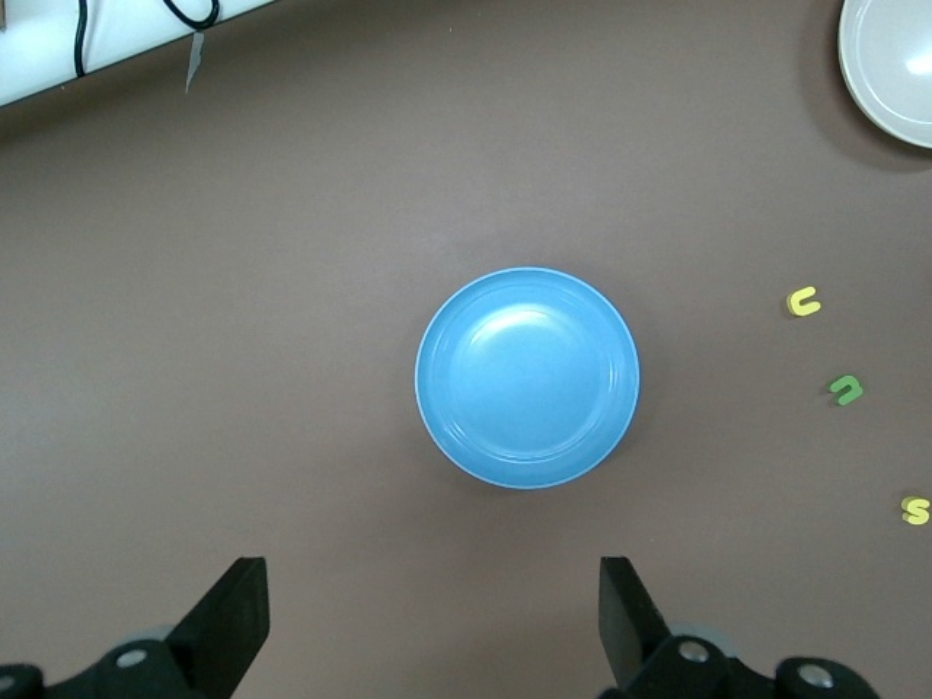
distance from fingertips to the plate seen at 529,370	36 cm
